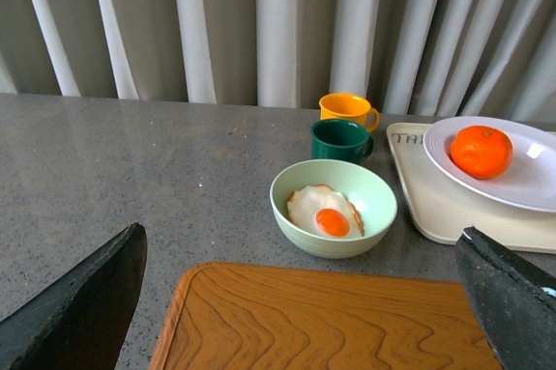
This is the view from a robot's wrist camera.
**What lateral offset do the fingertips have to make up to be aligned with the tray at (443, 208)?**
21.2 cm to the right or so.

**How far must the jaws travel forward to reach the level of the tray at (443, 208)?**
Approx. 29.9 cm.

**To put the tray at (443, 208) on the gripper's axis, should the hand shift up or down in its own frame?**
It's down.

